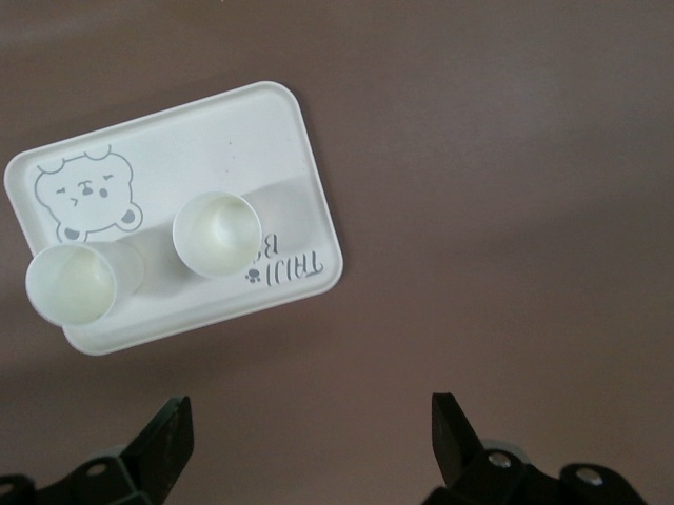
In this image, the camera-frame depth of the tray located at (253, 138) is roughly 0.415 meters.
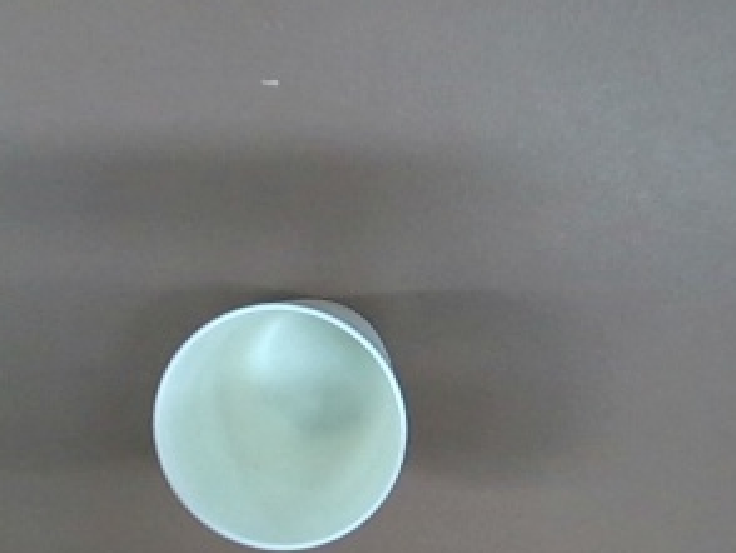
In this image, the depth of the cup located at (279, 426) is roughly 0.368 meters.
